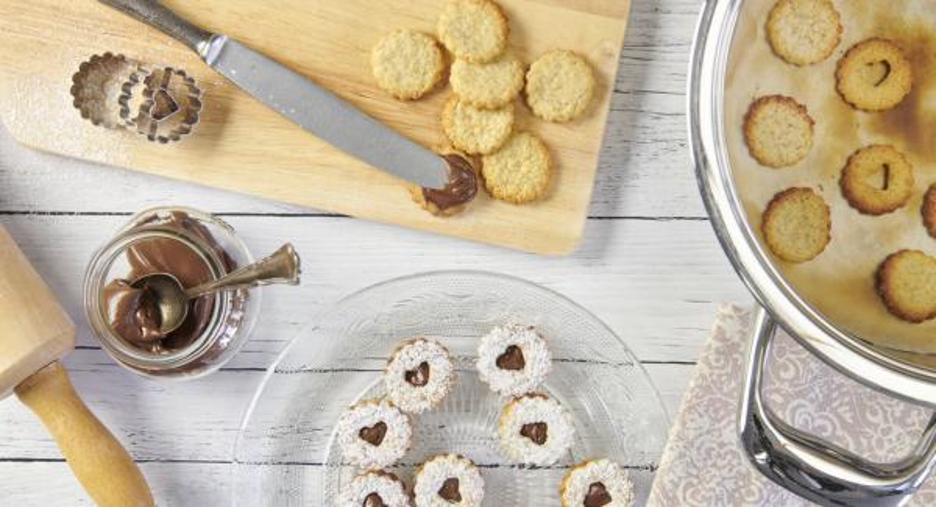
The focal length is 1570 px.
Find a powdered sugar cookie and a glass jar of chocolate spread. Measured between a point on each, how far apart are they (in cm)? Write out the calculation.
Powdered sugar cookie: pixel (373, 434), depth ≈ 79.4 cm
Glass jar of chocolate spread: pixel (191, 267), depth ≈ 78.0 cm
Gap in the image plane ≈ 12.3 cm
Depth gap = 79.4 − 78.0 = 1.4 cm
Straight-line distance = √(gap in the image plane² + depth gap²) = √(12.3² + 1.4²) = 12.4 cm
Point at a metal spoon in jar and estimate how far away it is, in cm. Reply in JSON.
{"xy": [231, 281], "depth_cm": 76.0}
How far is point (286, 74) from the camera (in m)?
0.776
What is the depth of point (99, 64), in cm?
78.5
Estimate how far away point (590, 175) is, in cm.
79.4
